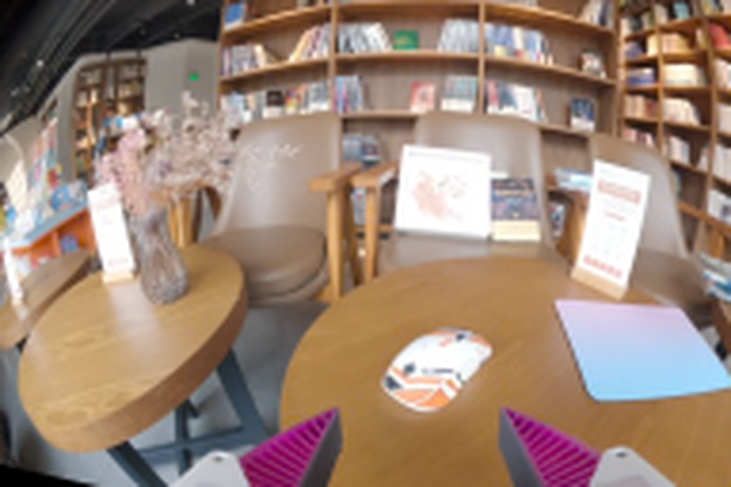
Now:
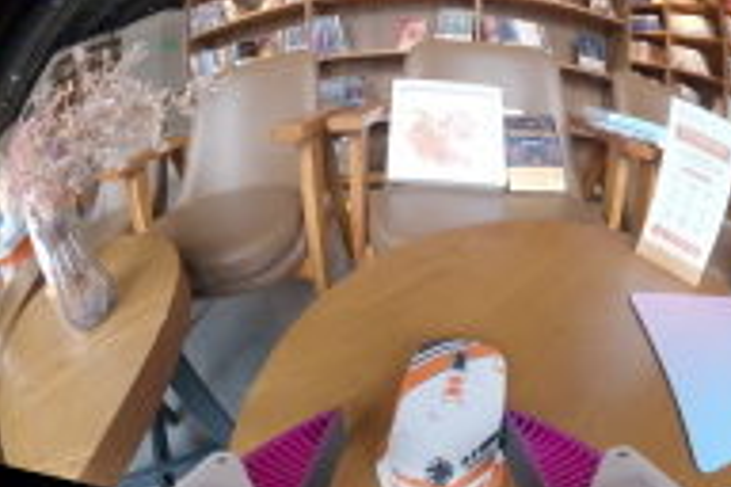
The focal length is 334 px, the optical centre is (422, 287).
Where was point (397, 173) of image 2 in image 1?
[403, 223]
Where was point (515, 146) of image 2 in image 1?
[500, 203]
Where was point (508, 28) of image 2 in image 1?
[507, 93]
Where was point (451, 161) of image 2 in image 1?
[446, 215]
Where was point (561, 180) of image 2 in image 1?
[536, 231]
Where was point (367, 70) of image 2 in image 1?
[381, 129]
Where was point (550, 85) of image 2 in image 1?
[532, 151]
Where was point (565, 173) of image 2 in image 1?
[540, 225]
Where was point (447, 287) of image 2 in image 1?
[428, 291]
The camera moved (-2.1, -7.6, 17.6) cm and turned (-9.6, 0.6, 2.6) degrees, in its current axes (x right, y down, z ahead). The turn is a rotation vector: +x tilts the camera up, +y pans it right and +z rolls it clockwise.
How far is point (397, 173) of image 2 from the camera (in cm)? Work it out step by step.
Same point in image 1: (403, 223)
Lens distortion: small
Corrected for the turn = (403, 223) rotated by (9.6, -0.6, -2.6) degrees = (394, 164)
Shift in y = 164 − 173 = -9 px, too small to triangulate
Depth by eye ≈ 75.2 cm
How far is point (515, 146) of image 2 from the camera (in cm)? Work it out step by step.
Same point in image 1: (500, 203)
Lens distortion: too large to triangulate
Depth by eye ≈ 75.4 cm
